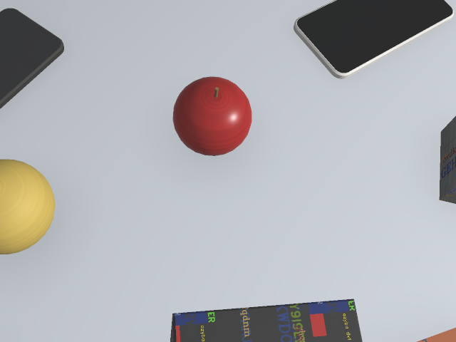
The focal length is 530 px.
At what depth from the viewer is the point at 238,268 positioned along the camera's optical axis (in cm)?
40.9

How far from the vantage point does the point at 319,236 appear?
0.428 metres

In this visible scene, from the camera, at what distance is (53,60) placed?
1.543 ft

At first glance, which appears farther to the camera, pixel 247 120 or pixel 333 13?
pixel 333 13

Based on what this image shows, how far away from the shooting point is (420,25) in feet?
1.731

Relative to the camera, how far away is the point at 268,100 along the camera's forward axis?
47.9 centimetres

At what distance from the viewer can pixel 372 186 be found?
1.486ft

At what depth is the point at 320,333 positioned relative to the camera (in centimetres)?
19.5

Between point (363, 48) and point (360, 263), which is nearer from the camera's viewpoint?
point (360, 263)

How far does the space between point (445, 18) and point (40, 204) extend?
424mm

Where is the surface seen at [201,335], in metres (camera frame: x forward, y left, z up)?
(0.190, 0.009, -0.059)

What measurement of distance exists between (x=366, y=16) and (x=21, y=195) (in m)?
0.364

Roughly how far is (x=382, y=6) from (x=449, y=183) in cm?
19.8

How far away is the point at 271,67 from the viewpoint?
0.495 m

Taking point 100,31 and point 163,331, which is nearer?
point 163,331

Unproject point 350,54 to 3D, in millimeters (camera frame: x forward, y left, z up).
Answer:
(502, -115, 109)

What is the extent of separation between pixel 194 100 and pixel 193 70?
0.287ft

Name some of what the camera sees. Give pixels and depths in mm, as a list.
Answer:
- phone (367, 30): 517 mm
